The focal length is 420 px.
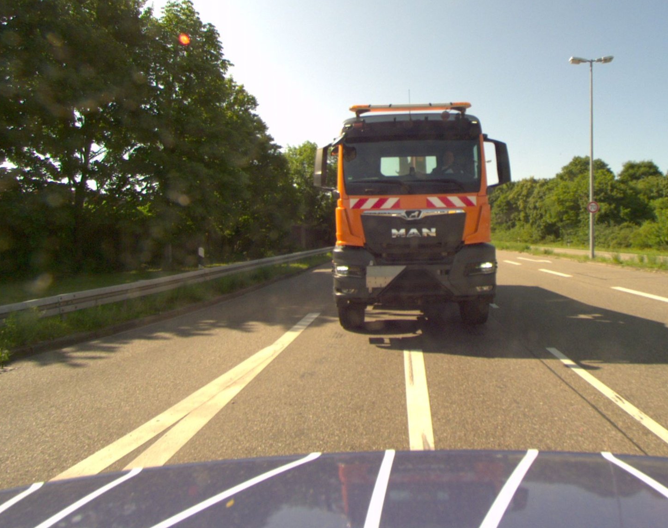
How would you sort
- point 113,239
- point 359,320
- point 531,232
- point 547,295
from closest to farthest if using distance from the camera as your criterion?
point 359,320
point 547,295
point 113,239
point 531,232

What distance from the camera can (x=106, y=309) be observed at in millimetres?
8539

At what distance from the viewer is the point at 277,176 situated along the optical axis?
26436 mm

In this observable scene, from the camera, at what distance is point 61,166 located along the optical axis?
55.8 feet

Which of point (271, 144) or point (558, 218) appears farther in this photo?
point (558, 218)

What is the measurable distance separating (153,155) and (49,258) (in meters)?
5.80

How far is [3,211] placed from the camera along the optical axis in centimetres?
1392

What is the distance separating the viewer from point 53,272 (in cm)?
1744

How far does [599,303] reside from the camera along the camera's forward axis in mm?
8922

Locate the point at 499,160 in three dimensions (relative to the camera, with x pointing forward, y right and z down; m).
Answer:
(5.77, 2.41, -1.50)

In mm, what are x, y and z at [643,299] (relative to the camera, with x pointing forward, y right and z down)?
(9069, 7277, 840)

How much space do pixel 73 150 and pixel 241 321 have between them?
9.77 metres

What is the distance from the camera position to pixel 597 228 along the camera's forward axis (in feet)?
145

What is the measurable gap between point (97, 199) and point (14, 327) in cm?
1297

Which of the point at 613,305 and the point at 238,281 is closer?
the point at 613,305

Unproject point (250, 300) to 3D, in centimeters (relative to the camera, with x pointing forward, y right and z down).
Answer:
(1230, -223, 99)

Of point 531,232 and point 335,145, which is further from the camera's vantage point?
point 531,232

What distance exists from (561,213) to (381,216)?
182ft

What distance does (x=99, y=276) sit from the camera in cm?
1889

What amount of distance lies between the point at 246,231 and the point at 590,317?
2305 centimetres

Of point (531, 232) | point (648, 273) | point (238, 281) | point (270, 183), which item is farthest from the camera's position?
point (531, 232)

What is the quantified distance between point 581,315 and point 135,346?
817 cm

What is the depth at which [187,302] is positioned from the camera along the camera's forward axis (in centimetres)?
1047
